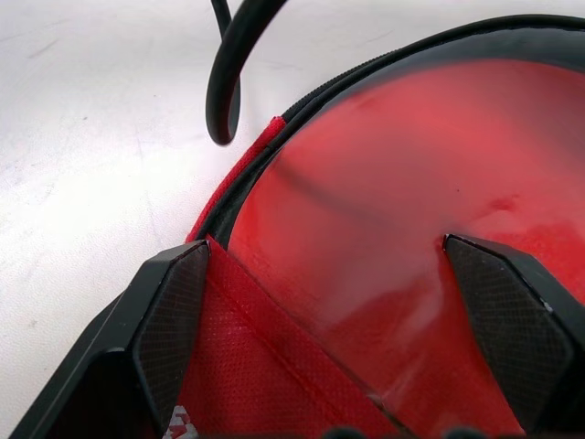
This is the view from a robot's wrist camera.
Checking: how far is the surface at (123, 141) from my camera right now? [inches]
5.4 inches, roughly.
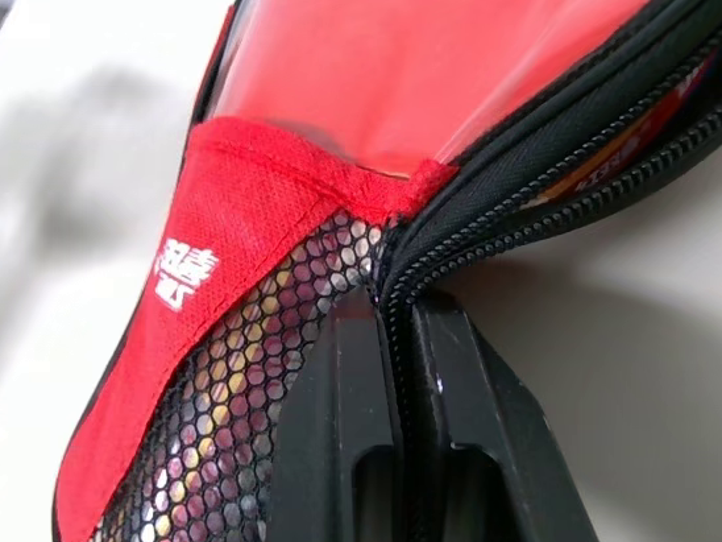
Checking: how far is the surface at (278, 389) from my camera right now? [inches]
3.7 inches, roughly.
